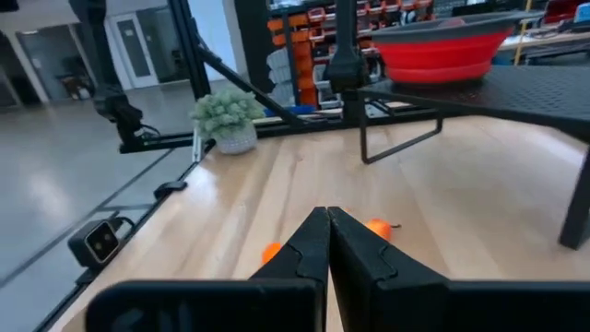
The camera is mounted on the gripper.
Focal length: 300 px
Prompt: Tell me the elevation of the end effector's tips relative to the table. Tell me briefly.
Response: The tool tip's height over the table is 176 mm.

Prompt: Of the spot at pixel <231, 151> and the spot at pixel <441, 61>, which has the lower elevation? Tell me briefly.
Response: The one that's lower is the spot at pixel <231, 151>.

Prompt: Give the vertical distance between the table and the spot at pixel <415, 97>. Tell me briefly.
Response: The spot at pixel <415, 97> is 135 mm above the table.

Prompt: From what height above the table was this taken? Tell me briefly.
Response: The lens's height over the table is 239 mm.

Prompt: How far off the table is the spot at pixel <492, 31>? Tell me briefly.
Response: Relative to the table, the height of the spot at pixel <492, 31> is 206 mm.

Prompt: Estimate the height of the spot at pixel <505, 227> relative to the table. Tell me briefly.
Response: Relative to the table, the height of the spot at pixel <505, 227> is 0 mm.

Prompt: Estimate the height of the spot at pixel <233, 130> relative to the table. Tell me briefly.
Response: Measured up from the table, the spot at pixel <233, 130> is at 71 mm.

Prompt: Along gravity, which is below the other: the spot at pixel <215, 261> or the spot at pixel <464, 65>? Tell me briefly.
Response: The one that's lower is the spot at pixel <215, 261>.

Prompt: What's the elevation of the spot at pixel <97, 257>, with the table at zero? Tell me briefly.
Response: The spot at pixel <97, 257> is 17 mm above the table.

